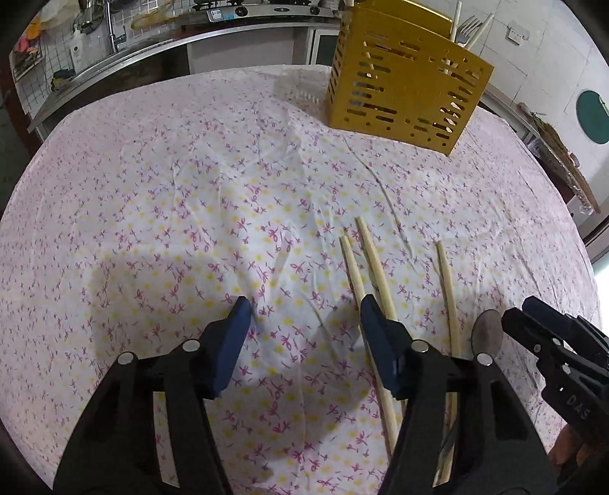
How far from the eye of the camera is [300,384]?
4.10 inches

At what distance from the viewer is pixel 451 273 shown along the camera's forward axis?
0.146m

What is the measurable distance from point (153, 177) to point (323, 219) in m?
0.140

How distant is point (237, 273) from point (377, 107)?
0.640ft

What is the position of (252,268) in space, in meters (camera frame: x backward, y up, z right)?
(-0.132, -0.014, -0.029)

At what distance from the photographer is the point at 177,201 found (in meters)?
0.149

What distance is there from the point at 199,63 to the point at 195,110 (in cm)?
72.1

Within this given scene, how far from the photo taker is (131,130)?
18.8 cm

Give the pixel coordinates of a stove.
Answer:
(259, 11)

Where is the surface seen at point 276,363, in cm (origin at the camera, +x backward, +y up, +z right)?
(-10.8, -6.1, -1.4)

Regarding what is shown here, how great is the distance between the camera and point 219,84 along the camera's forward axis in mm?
248

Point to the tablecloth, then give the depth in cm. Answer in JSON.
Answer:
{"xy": [190, 190], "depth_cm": 15.5}

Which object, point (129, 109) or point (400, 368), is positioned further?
point (129, 109)

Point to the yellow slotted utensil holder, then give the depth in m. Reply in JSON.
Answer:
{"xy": [403, 88], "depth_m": 0.171}

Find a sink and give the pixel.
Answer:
(114, 57)

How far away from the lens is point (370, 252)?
0.479 ft

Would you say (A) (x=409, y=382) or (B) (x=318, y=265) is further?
(B) (x=318, y=265)

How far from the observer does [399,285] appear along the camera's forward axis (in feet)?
0.453

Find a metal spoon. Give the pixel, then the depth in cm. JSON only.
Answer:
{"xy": [487, 331], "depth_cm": 11.9}

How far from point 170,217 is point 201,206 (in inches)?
0.92

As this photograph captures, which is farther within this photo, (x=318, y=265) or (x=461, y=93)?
(x=461, y=93)

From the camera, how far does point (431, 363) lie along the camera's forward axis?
0.063m
